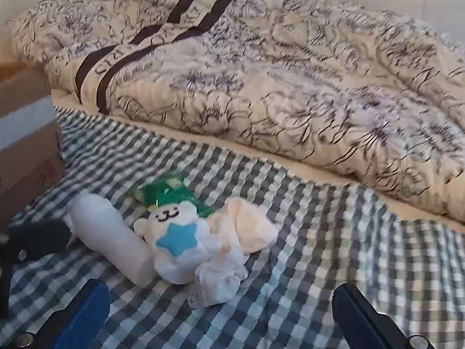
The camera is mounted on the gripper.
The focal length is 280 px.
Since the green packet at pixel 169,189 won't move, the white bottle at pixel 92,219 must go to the right in the image to meet it.
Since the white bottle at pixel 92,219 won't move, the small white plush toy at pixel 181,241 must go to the left in the image to meet it.
